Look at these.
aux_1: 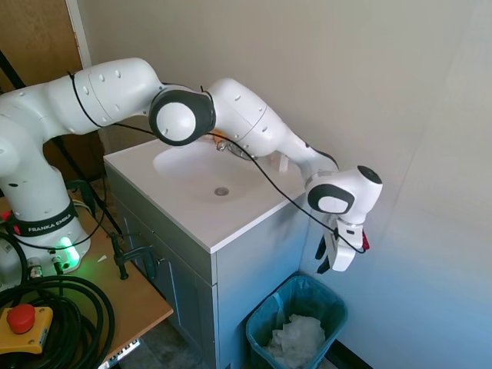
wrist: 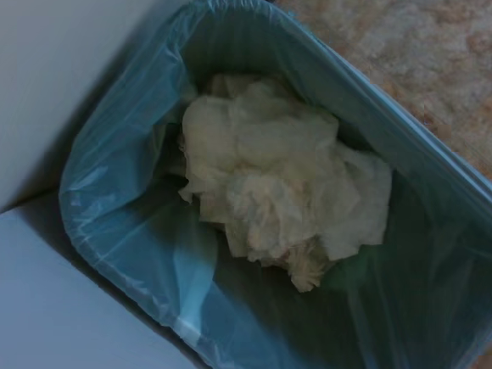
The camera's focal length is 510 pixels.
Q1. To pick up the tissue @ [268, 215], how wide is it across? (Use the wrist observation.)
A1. 26.7 centimeters

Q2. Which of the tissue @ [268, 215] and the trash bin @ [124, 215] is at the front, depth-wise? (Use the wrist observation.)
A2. The trash bin

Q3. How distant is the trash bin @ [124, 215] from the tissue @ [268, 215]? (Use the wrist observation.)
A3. 17.8 centimeters

